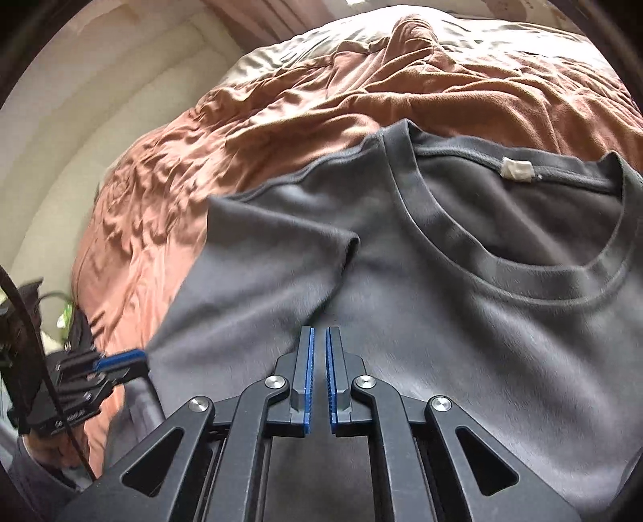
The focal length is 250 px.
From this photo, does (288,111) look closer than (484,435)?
No

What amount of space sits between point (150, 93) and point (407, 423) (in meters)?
1.14

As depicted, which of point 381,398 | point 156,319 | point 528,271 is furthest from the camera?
point 156,319

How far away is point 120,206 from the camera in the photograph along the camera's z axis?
446 millimetres

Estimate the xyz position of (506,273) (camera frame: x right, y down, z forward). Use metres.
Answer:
(0.110, 0.003, 0.119)

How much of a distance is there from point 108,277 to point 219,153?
0.34m

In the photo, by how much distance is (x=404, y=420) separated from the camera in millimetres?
63

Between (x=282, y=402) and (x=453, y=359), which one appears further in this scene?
(x=453, y=359)

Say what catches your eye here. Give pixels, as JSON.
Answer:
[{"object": "small white label", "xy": [517, 169]}]

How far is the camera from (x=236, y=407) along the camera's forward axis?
70mm

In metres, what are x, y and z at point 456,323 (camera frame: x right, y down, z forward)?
(0.081, 0.032, 0.131)

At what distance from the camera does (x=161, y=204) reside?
414mm

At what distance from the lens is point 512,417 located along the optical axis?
0.09m

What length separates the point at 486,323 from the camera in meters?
0.12

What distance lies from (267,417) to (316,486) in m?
0.09

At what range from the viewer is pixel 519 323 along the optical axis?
0.11 metres

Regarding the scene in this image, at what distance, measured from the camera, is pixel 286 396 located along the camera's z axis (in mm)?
81

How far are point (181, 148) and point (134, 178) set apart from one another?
13.9cm
